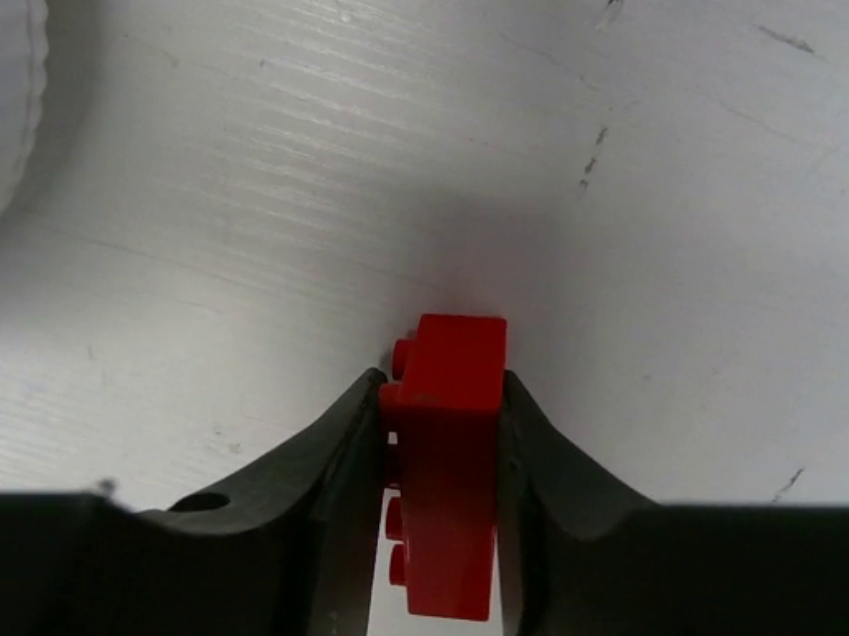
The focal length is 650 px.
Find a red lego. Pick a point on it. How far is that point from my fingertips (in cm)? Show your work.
Where the fingertips would meet: pixel (442, 383), depth ≈ 14.9 cm
Red lego: pixel (442, 401), depth ≈ 11.7 cm
Ahead = object depth − fingertip depth = 11.7 − 14.9 = -3.2 cm
Right of the fingertips ≈ 0.1 cm
Down from the fingertips ≈ 0.0 cm
Straight-line distance = √(ahead² + right² + down²) = √((-3.2)² + 0.1² + 0.0²) = 3.2 cm
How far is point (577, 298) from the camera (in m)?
0.139
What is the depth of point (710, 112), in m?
0.117
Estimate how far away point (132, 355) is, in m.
0.152
